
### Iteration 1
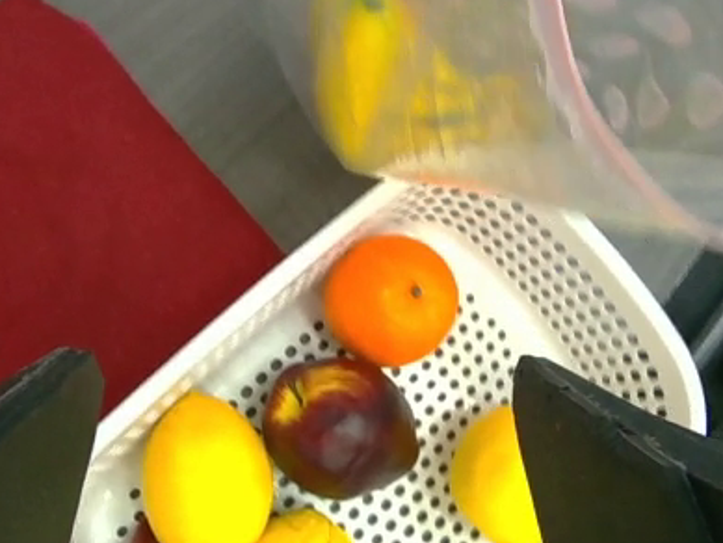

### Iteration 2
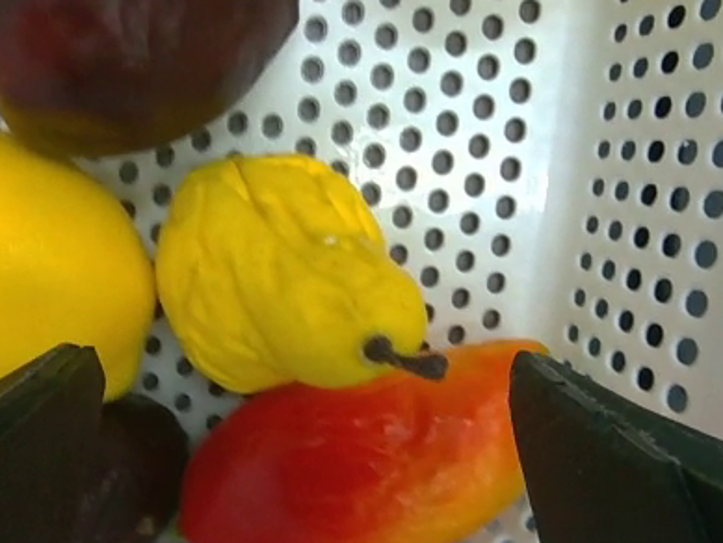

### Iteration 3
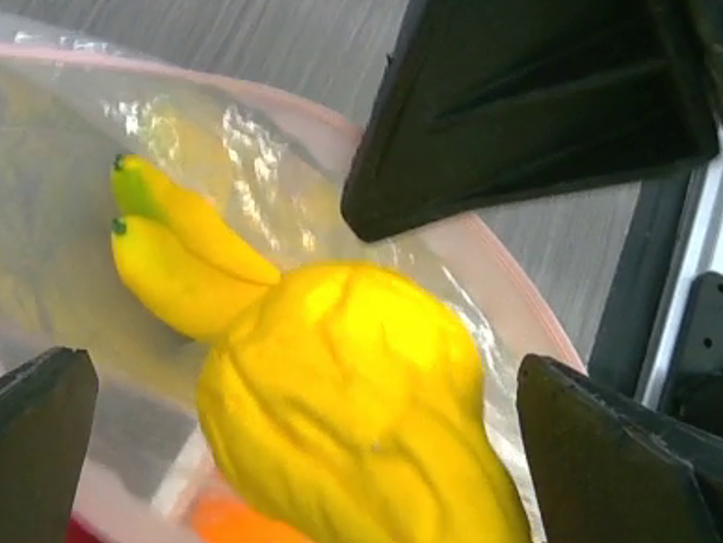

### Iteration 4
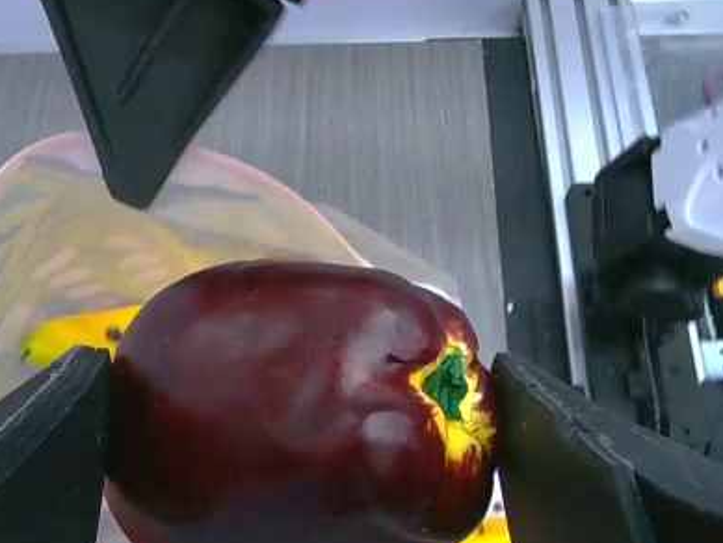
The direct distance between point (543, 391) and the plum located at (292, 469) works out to 4.2 centimetres.
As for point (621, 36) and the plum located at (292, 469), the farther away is point (621, 36).
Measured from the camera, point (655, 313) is 42.2 centimetres away.
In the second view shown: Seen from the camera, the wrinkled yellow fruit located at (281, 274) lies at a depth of 16.1 centimetres.
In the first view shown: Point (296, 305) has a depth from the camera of 43.6 centimetres.
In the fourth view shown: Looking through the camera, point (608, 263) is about 40.9 centimetres away.
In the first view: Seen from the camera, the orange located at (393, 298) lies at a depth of 39.1 centimetres.
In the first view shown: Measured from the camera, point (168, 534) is 35.0 centimetres away.
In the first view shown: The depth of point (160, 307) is 38.8 centimetres.
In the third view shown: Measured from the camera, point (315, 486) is 13.4 centimetres away.
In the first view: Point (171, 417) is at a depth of 36.5 centimetres.
